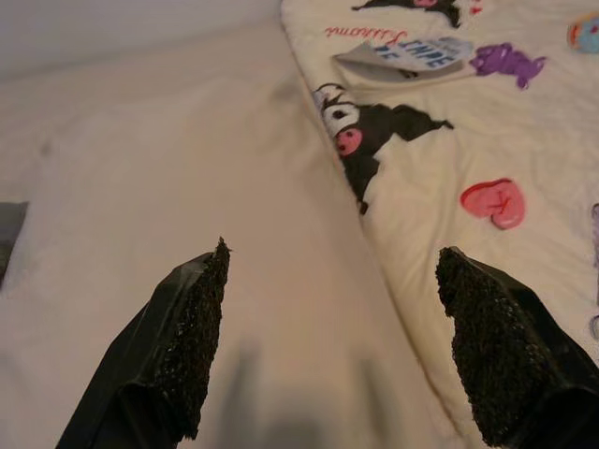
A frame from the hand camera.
Relative to the camera, the cartoon-print blanket near (468, 158) is deeper than pixel (100, 221) by 17 centimeters.
In this image, the depth of pixel (313, 265) is roughly 30 centimeters.
The picture puts pixel (94, 84) at a depth of 79 centimeters.
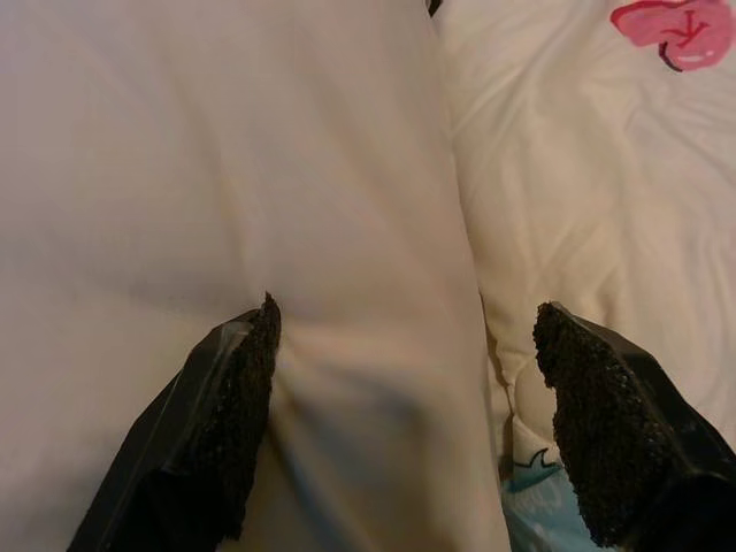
In this image, the depth of pixel (144, 533) is roughly 6 centimeters.
The picture puts the blanket near (598, 184) at a depth of 23 centimeters.
